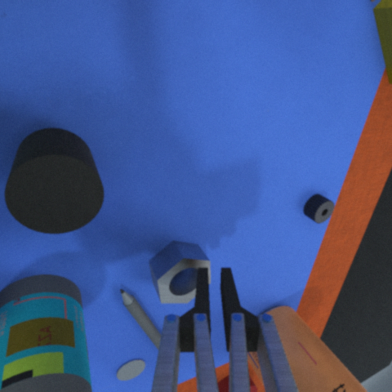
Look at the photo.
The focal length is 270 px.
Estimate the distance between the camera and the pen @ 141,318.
Roughly 20.4 centimetres.
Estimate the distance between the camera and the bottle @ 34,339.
Roughly 12.7 centimetres.
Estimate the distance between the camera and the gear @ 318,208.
Roughly 22.8 centimetres.
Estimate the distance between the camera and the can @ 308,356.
Roughly 24.5 centimetres.
